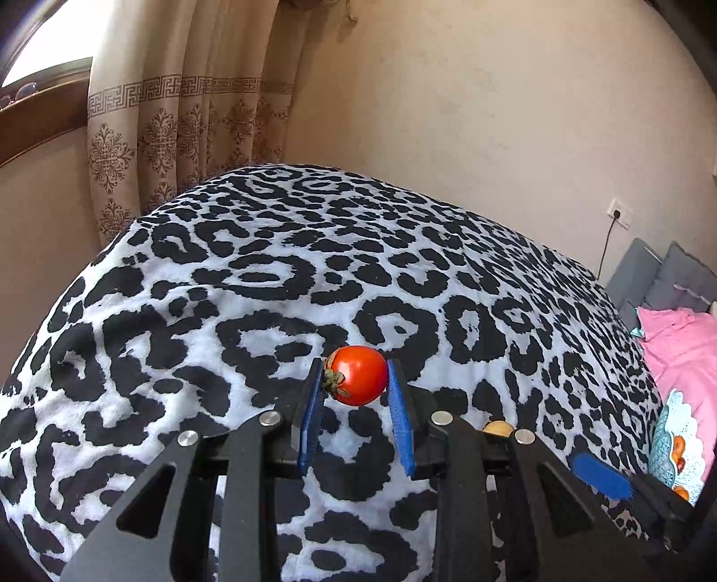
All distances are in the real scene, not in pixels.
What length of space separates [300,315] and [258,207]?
165 mm

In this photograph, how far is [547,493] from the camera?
0.045 m

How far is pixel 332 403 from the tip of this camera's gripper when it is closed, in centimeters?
4.2

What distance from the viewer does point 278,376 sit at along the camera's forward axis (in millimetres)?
161

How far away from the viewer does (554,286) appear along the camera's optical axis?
1.124 feet

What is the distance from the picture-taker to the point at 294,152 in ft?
3.473

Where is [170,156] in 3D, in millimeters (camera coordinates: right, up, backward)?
(-373, 282, -415)

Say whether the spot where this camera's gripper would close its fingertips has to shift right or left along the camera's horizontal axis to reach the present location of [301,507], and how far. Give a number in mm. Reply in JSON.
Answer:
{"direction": "left", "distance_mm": 27}

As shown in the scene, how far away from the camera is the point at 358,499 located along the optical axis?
0.117 meters

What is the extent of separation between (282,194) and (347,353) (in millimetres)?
283

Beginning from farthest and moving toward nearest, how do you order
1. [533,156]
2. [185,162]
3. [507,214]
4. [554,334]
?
1. [507,214]
2. [533,156]
3. [185,162]
4. [554,334]

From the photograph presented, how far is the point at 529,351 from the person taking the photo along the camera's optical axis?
8.91 inches

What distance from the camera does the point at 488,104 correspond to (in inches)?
30.05

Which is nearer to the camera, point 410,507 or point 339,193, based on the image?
point 410,507

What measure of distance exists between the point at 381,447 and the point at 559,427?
165 millimetres

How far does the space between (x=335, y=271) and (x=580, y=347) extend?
304mm

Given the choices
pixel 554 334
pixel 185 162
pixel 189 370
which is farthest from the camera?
pixel 185 162

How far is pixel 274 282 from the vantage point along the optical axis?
8.20 inches

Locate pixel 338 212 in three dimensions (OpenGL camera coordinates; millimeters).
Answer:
(-21, 104, -335)

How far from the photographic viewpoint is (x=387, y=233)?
316 mm

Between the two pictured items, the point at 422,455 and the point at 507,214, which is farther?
the point at 507,214

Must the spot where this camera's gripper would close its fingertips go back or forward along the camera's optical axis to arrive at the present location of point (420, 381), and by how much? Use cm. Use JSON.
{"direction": "forward", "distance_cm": 5.2}

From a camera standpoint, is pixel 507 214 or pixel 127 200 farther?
pixel 507 214

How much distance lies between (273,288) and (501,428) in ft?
0.624

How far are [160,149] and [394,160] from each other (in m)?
0.848

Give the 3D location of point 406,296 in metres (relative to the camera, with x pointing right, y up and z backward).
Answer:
(0.045, 0.000, -0.238)

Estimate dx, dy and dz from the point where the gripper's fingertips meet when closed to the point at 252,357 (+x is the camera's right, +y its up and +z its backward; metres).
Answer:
(-0.065, -0.005, -0.034)
